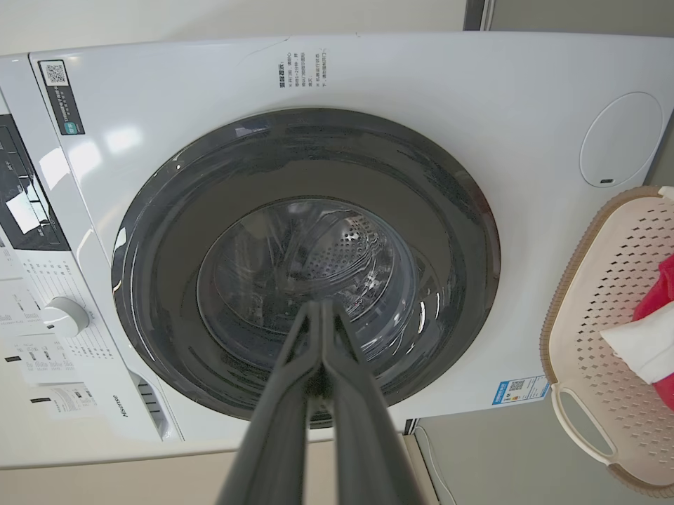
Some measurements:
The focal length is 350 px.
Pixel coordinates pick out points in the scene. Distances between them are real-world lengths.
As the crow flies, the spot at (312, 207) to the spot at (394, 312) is 199 millimeters.
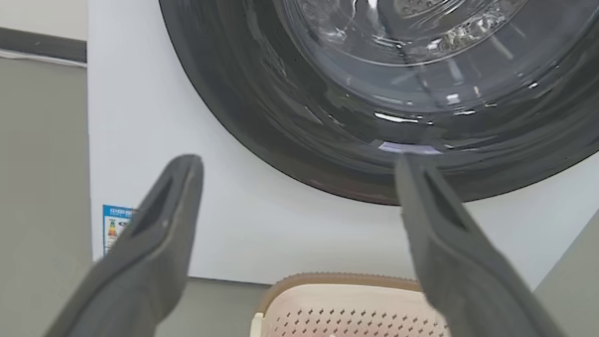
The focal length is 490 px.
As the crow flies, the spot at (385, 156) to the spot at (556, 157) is 170 millimeters.
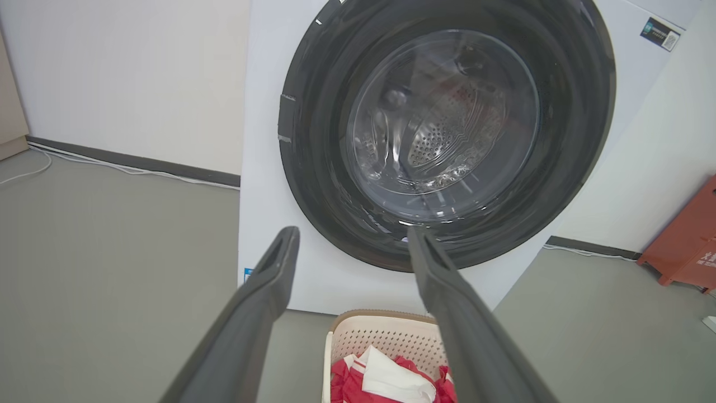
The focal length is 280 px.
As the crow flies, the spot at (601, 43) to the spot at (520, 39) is 102 millimeters.
